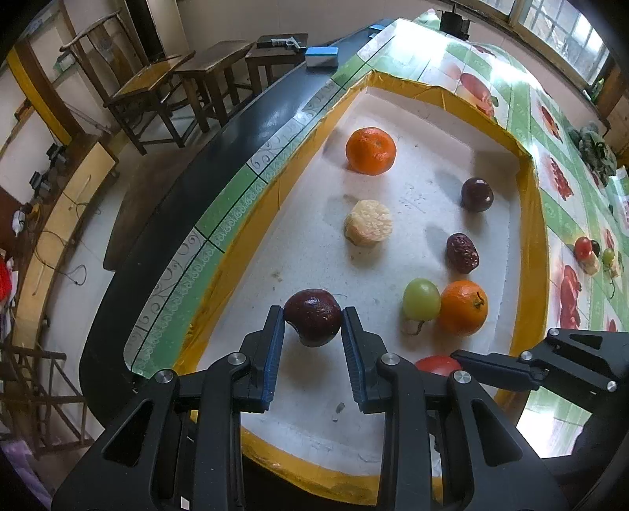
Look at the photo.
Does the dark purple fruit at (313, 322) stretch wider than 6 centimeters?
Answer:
No.
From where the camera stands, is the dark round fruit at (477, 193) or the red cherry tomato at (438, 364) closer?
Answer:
Should be the red cherry tomato.
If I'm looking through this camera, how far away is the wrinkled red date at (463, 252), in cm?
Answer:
Roughly 14.4 centimeters from the viewpoint.
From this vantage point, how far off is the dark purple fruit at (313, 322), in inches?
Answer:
I'd say 4.4 inches.
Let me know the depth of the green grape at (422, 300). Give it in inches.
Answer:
Looks like 5.1 inches.
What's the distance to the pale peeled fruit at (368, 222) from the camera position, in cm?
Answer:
About 14.9 centimeters.
